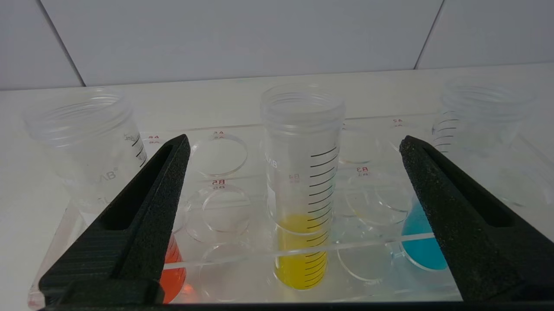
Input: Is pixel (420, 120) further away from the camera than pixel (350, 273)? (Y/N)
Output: Y.
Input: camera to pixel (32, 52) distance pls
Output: 282 millimetres.
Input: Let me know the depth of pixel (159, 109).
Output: 292 millimetres.
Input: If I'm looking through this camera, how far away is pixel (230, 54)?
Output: 305 millimetres.
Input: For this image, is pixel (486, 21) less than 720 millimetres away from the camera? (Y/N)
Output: Y.
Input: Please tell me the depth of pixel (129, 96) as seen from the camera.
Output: 305 millimetres.
